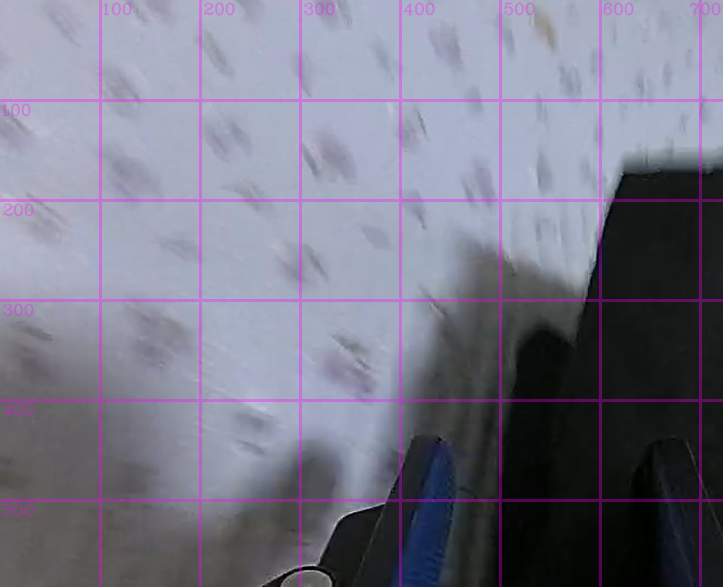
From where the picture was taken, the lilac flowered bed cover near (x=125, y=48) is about 21.0 centimetres away.
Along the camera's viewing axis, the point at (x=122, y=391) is 16.2 centimetres out.
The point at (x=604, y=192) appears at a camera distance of 28.5 centimetres.
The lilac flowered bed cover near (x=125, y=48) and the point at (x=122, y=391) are 11.4 centimetres apart.
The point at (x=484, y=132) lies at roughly 26.8 centimetres from the camera.
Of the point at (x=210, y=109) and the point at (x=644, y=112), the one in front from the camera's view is the point at (x=210, y=109).
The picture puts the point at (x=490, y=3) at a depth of 31.5 centimetres.
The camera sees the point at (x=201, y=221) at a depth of 19.5 centimetres.
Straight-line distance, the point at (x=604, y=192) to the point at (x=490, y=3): 11.3 centimetres.
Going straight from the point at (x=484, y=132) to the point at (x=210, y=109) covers 11.3 centimetres.
